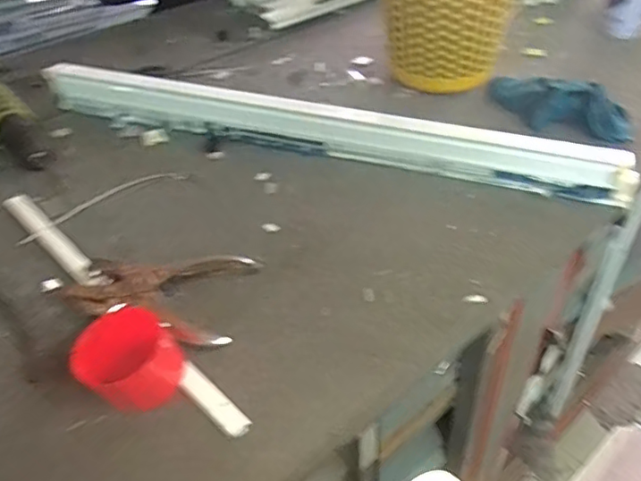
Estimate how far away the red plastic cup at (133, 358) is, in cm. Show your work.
Opposite edges: (83, 329), (176, 392)
True size parallel to the image plane ≈ 8.6 cm
Size in the image = sqrt((176 - 83)^2 + (392 - 329)^2) = 112 px
Focal length ≈ 570 px
Distance from the camera = focal length * true size / size in the image = 570 * 8.6 / 112 = 43.8 cm
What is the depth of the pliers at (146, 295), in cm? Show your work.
Opposite edges: (59, 294), (261, 264)
True size parallel to the image plane ≈ 18.9 cm
Size in the image = sqrt((261 - 59)^2 + (294 - 264)^2) = 204 px
Distance from the camera = focal length * true size / size in the image = 570 * 18.9 / 204 = 52.8 cm
